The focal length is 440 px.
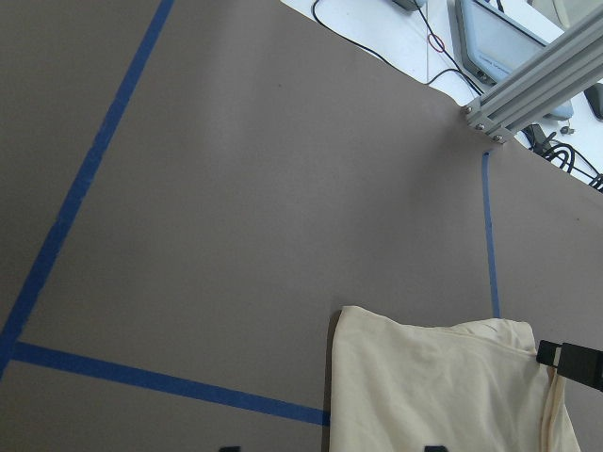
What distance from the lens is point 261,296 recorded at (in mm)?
329

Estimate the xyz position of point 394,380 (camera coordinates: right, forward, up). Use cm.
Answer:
(7.3, 34.7, -12.1)

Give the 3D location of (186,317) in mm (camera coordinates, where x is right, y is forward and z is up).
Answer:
(-78, 295, -60)

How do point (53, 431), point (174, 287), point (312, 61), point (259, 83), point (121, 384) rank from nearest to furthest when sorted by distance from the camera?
1. point (53, 431)
2. point (121, 384)
3. point (174, 287)
4. point (259, 83)
5. point (312, 61)

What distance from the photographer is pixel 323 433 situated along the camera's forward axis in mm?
313

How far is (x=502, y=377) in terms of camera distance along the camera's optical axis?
0.409m

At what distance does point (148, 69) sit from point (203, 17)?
0.091 meters

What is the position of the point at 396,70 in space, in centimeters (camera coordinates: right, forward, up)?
(11.4, 53.0, 19.2)

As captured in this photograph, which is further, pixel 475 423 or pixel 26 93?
pixel 475 423

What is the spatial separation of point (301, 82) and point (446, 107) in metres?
0.212

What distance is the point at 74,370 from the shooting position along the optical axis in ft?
0.829

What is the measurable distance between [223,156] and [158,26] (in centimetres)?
13.1

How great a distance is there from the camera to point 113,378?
261 millimetres

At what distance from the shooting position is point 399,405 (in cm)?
33.8

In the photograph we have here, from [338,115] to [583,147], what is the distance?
30.93 inches

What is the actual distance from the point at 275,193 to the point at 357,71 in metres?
0.208

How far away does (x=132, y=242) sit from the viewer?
297mm

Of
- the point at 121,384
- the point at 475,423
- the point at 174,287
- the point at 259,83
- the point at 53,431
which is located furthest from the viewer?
the point at 259,83

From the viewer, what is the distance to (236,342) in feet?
1.004

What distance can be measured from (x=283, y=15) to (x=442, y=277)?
31.9cm

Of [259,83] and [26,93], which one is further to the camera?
[259,83]

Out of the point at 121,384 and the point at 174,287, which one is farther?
the point at 174,287

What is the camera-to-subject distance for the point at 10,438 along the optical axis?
227mm
